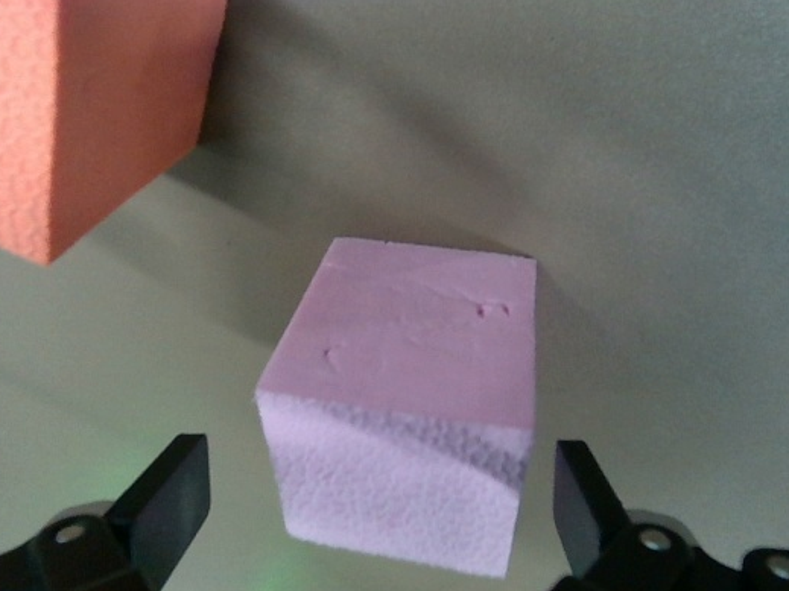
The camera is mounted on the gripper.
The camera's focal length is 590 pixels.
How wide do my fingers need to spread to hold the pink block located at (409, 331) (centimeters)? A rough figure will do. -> About 6 cm.
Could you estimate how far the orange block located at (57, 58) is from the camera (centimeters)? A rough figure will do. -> About 9 cm.
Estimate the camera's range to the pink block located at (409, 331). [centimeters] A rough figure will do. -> About 14 cm.
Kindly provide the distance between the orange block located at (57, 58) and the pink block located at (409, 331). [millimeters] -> About 91 mm.
